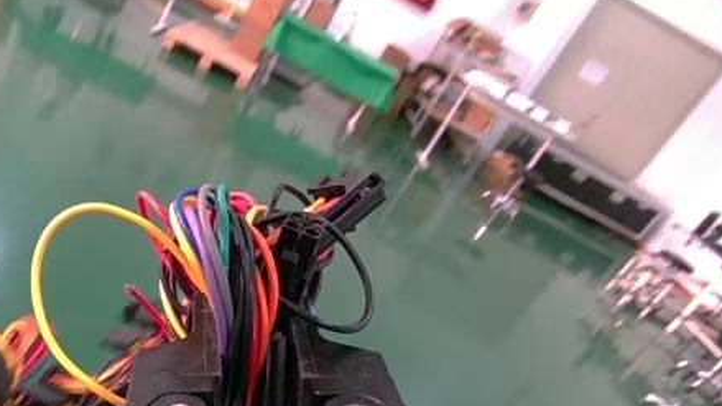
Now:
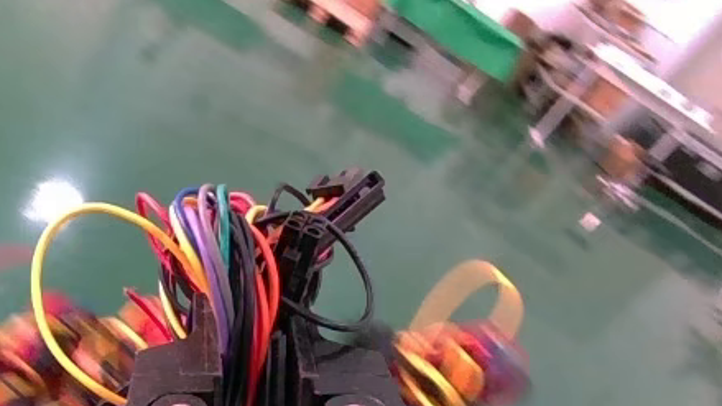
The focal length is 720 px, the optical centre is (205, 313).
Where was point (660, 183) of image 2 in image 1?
[537, 190]
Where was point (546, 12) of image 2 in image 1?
[417, 44]
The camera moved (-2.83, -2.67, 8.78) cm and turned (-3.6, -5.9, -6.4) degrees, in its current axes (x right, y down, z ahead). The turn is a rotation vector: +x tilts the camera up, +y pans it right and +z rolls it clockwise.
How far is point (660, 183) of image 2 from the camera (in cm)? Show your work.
In image 1: (537, 190)
Lens distortion: small
With the camera's turn undone = (537, 190) rotated by (3.6, 5.9, 6.4) degrees = (652, 179)
Shift in x = 652 − 660 = -8 px, too small to triangulate
Depth by eye ≈ 649.0 cm
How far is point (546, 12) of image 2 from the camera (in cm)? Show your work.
In image 1: (417, 44)
Lens distortion: small
With the camera's turn undone = (417, 44) rotated by (3.6, 5.9, 6.4) degrees = (541, 11)
Shift in x = 541 − 546 = -5 px, too small to triangulate
Depth by eye ≈ 715.7 cm
